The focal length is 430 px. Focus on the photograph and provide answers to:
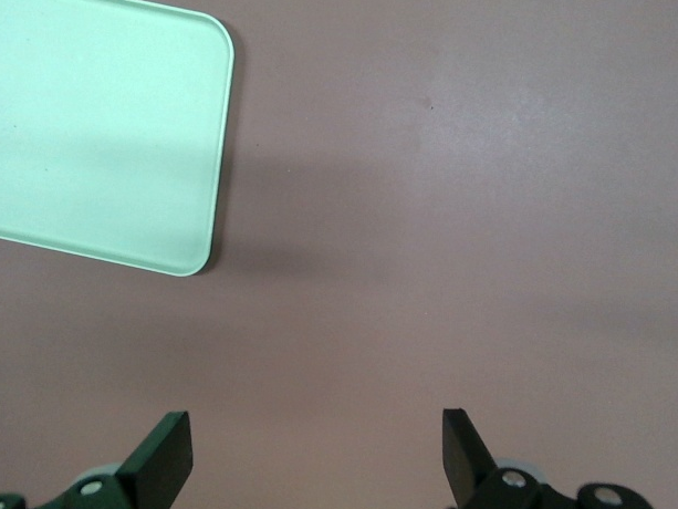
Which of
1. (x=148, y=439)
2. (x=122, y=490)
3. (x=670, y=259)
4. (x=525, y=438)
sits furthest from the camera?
(x=525, y=438)

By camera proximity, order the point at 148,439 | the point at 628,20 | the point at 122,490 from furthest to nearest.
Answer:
the point at 628,20 > the point at 148,439 > the point at 122,490

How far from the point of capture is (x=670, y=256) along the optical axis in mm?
435

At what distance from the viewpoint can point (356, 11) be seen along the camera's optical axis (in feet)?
1.331

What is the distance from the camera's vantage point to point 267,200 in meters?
0.456

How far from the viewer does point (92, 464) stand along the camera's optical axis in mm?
558

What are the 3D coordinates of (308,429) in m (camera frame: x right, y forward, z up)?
(-0.038, 0.519, -0.214)

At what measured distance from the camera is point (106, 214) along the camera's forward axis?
471 millimetres

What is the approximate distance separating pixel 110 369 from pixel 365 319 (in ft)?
1.046

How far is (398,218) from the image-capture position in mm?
450

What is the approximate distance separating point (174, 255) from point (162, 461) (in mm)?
378

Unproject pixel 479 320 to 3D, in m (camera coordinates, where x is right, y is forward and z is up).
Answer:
(0.155, 0.469, -0.073)

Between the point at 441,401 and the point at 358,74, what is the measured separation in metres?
0.370

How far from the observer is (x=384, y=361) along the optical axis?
48.9 cm

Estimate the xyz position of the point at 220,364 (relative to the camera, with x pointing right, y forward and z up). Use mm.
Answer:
(-140, 507, -131)

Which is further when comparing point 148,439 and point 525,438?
point 525,438

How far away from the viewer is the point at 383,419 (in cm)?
50.8

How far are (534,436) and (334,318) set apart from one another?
10.93 inches

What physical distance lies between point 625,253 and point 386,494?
39.7 centimetres

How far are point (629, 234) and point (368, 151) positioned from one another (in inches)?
11.12

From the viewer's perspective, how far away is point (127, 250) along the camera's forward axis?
0.479 meters

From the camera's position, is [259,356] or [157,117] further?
[259,356]

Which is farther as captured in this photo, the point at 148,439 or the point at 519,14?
the point at 519,14
